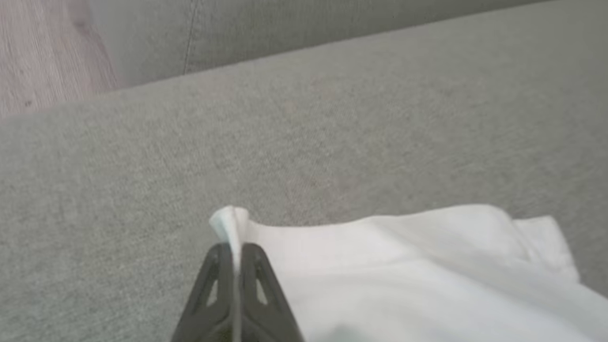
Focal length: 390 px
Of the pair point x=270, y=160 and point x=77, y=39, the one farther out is point x=77, y=39.
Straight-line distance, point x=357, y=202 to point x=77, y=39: 72.1 cm.
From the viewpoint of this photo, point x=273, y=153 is 15.3 cm away.
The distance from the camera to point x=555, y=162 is 17.5 cm.
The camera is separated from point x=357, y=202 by 14.3 cm.
